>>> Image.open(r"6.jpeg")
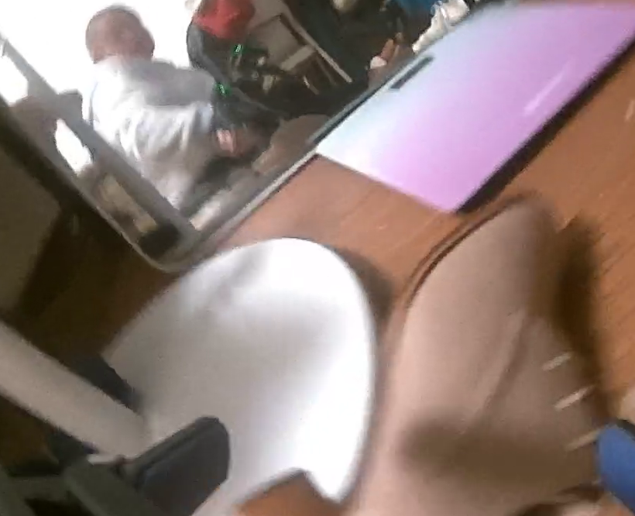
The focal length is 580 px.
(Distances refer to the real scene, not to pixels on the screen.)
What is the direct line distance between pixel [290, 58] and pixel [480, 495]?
2367mm.
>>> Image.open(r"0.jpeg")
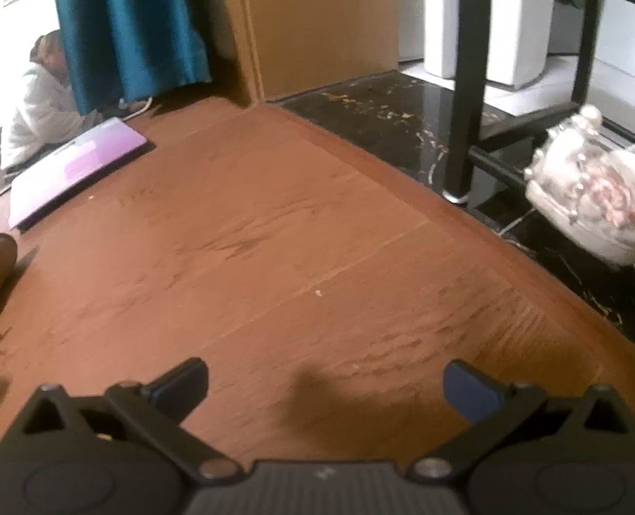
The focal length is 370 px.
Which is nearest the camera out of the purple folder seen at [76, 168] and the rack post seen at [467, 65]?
The rack post.
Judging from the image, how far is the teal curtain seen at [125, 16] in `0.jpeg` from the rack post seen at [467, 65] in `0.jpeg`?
584mm.
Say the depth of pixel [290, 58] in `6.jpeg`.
2352mm.
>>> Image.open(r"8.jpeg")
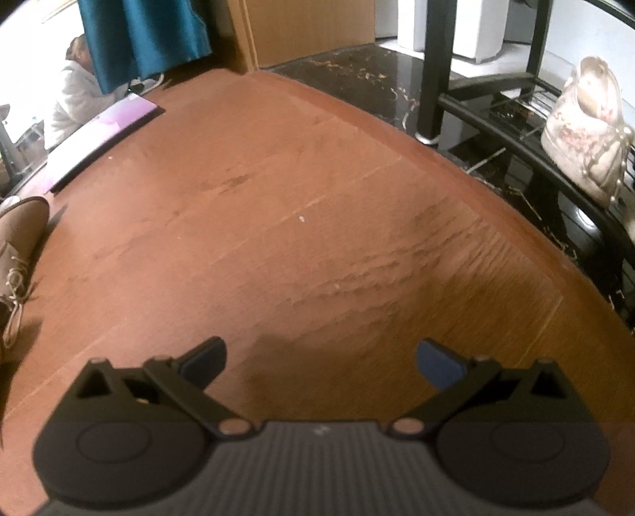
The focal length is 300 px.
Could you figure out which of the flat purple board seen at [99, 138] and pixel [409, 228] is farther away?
The flat purple board seen at [99, 138].
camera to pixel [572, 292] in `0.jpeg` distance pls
246mm.
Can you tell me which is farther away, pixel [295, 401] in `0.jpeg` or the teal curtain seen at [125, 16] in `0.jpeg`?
The teal curtain seen at [125, 16] in `0.jpeg`.
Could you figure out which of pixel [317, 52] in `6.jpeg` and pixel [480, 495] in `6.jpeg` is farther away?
Pixel [317, 52] in `6.jpeg`.
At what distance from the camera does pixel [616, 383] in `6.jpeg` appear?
237mm.
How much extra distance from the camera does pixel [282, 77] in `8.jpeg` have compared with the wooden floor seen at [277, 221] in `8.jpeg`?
191mm.
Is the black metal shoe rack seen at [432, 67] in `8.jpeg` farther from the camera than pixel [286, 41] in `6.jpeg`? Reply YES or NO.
NO.
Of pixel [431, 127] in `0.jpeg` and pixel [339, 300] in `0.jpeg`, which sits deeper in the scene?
Pixel [431, 127] in `0.jpeg`.
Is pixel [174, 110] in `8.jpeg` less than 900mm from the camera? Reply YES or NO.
YES.
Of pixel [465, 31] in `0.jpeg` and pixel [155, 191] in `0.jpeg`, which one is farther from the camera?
Pixel [155, 191] in `0.jpeg`.
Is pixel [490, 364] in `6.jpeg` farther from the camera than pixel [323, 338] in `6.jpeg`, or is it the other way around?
Pixel [323, 338] in `6.jpeg`.
